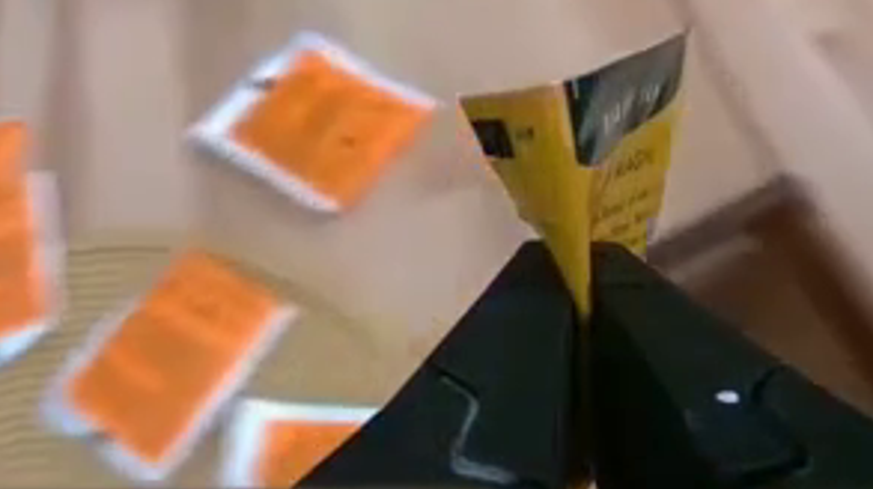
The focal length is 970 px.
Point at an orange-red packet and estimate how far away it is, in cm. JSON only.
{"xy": [150, 383], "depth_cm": 35.1}
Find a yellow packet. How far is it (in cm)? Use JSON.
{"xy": [573, 135], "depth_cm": 9.5}
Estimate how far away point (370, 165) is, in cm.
38.9
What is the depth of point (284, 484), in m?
0.319
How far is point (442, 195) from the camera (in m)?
0.379
